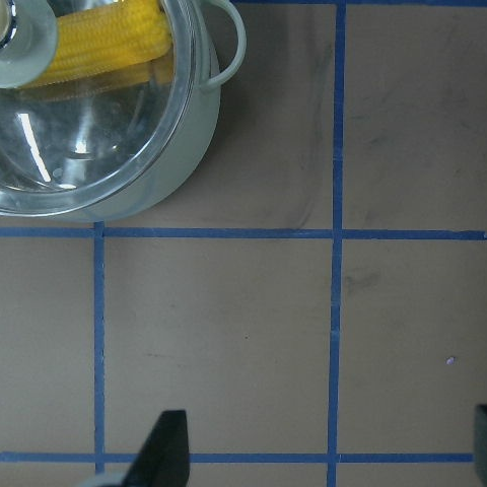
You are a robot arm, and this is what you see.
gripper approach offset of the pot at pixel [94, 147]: 0.28 m.
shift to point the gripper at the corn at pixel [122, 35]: Left: 0.15 m, up: 0.20 m.
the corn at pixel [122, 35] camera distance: 0.37 m.
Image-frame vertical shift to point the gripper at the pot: Up.
